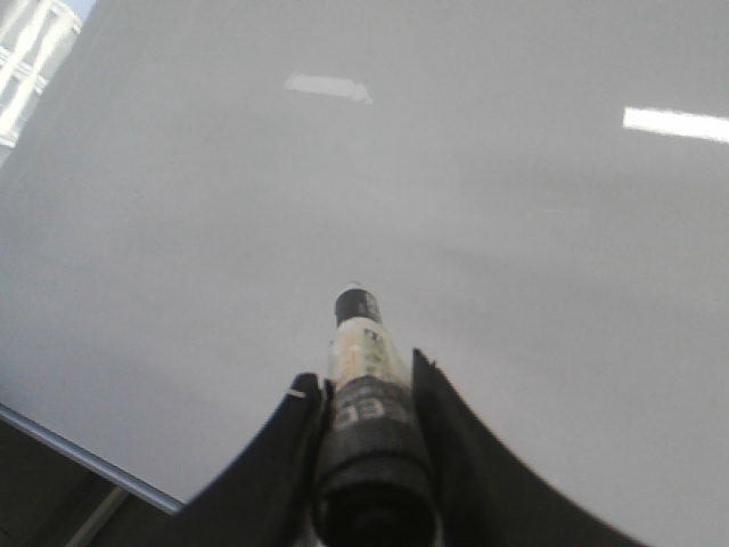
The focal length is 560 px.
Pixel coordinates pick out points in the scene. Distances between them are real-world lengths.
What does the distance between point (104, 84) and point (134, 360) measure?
237 millimetres

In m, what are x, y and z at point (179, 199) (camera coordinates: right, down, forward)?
(-0.145, -0.048, 0.449)

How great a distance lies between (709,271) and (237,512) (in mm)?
294

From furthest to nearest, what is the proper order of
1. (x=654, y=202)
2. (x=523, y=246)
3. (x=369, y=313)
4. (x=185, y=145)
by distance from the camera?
(x=185, y=145) > (x=523, y=246) > (x=654, y=202) > (x=369, y=313)

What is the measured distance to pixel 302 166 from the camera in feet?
1.289

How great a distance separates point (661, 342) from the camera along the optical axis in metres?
0.305

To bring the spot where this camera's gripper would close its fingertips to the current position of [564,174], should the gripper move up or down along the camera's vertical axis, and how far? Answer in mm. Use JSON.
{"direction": "up", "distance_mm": 80}

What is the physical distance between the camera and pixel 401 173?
14.15 inches

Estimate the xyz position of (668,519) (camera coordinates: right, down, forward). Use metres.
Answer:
(0.172, 0.145, 0.317)

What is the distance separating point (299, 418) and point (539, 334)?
0.269 meters

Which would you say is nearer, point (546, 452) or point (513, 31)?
point (513, 31)

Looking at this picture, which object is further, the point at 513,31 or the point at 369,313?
the point at 513,31

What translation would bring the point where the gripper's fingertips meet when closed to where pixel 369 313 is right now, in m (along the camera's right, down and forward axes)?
(-0.001, -0.017, 0.037)

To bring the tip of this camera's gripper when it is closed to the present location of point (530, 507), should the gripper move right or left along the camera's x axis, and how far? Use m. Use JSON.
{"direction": "right", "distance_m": 0.017}

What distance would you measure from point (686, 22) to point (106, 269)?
462mm

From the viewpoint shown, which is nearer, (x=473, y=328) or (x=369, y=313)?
(x=369, y=313)

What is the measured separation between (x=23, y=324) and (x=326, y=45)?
16.70 inches

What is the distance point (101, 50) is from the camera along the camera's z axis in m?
0.463

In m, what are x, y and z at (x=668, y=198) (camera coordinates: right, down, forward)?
(0.159, -0.032, 0.294)

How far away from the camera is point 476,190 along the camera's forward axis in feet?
1.112

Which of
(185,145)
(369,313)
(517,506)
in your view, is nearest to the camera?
(517,506)

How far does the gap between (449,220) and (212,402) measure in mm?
256

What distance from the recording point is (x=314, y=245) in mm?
397

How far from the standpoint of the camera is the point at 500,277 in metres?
0.340

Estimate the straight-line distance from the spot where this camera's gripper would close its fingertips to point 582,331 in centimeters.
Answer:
24.0

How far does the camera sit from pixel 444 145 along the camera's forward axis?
34.4cm

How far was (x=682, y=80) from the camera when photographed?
283 millimetres
